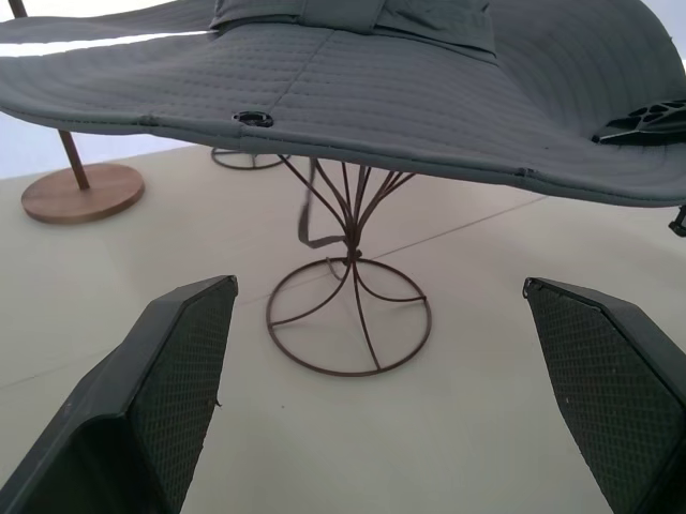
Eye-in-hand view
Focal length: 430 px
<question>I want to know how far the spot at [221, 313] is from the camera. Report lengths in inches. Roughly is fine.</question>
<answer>Maybe 4 inches.</answer>
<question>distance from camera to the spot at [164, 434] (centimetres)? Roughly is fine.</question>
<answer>The depth is 6 centimetres.</answer>
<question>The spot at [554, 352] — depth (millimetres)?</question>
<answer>Approximately 90 millimetres.</answer>
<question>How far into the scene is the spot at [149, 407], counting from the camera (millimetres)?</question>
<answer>The camera is 61 millimetres from the spot at [149, 407].</answer>
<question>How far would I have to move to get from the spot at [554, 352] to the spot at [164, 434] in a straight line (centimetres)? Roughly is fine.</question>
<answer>~8 centimetres</answer>
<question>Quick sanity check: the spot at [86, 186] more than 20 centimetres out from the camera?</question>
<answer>Yes</answer>
